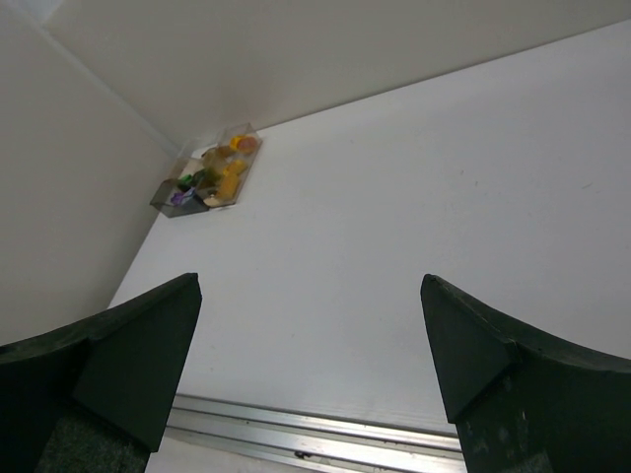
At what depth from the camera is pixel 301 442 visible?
511 mm

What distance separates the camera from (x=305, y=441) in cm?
50.9

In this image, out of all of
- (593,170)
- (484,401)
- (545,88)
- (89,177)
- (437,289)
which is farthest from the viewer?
(89,177)

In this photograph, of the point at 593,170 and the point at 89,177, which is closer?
the point at 593,170

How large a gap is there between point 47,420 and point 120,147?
1137mm

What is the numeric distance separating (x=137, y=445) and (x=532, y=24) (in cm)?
86.9

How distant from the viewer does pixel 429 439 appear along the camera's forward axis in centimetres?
44.1

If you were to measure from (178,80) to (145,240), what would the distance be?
0.424 metres

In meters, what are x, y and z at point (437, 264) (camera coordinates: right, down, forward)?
(0.165, 0.045, 0.565)

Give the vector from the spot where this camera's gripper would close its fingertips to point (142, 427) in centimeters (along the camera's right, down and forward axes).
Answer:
(-4.3, 3.3, -4.6)

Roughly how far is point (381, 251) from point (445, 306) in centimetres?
51.0

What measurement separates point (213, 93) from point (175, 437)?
79.0cm

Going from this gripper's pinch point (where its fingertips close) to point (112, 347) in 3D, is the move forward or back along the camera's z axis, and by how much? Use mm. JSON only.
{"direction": "back", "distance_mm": 61}

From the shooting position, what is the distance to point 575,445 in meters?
0.062

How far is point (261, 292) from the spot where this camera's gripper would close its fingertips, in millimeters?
571

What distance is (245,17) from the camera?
0.806 meters

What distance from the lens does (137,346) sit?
3.95 inches

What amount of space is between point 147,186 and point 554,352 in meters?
1.181

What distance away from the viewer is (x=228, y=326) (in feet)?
2.273

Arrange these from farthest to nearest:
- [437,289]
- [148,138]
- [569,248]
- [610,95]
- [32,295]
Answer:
[148,138]
[32,295]
[610,95]
[569,248]
[437,289]

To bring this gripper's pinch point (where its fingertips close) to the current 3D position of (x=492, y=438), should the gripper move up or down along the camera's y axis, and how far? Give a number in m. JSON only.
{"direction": "down", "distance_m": 0.027}

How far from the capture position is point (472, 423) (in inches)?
3.86

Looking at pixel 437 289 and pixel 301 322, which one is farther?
pixel 301 322

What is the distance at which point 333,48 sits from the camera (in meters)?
0.829

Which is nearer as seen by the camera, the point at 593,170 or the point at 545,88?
the point at 593,170

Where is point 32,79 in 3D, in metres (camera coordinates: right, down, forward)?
(-0.674, -0.356, 0.882)

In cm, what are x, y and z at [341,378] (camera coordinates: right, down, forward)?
(2.4, 20.1, 53.4)
